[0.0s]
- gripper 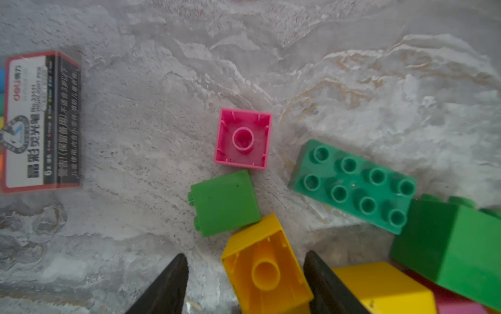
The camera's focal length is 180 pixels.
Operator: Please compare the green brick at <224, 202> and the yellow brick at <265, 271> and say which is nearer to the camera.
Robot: the yellow brick
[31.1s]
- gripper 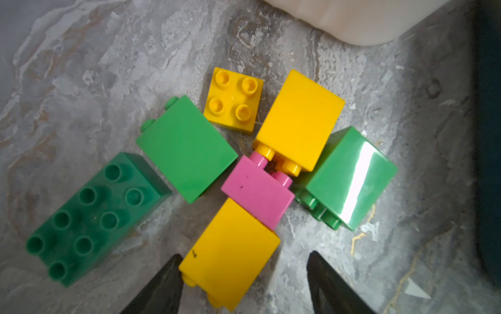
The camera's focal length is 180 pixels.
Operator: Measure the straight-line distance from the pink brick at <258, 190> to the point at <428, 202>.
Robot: 128 mm
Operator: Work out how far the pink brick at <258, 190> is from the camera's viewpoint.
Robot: 84 mm
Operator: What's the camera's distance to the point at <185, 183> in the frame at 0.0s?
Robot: 129 mm
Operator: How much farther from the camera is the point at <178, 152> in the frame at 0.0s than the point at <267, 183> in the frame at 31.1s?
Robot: 46 mm
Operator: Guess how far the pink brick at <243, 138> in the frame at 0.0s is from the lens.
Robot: 112 mm
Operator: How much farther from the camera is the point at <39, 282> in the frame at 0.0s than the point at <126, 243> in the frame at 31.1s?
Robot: 21 mm
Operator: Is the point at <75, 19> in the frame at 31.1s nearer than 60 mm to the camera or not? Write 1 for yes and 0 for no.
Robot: 0
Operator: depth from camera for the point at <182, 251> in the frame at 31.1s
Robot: 111 mm
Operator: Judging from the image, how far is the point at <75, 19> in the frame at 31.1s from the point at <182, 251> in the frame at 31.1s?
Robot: 156 mm
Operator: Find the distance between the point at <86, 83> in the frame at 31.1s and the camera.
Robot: 113 mm
